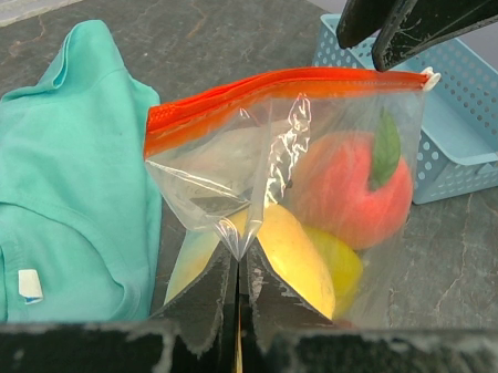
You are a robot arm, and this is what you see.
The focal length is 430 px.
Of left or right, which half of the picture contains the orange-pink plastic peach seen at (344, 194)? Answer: right
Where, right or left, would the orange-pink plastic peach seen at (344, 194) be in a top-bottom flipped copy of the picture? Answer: right
